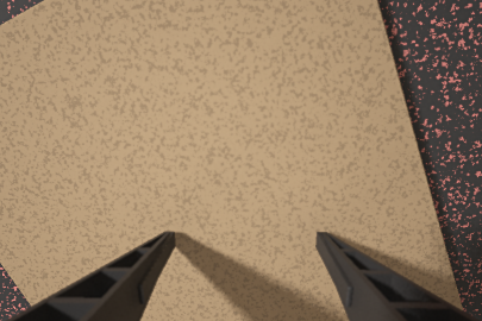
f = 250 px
pixel <470, 275> left or right of hand = right
the box located at <204, 150> vs pixel <448, 144> nearest fingers = box located at <204, 150>
forward gripper travel left to pixel <470, 275> (metres) = 0.026
pixel <470, 275> offset above or below gripper aim (wrist camera) (metres; count up as positive) = -0.035
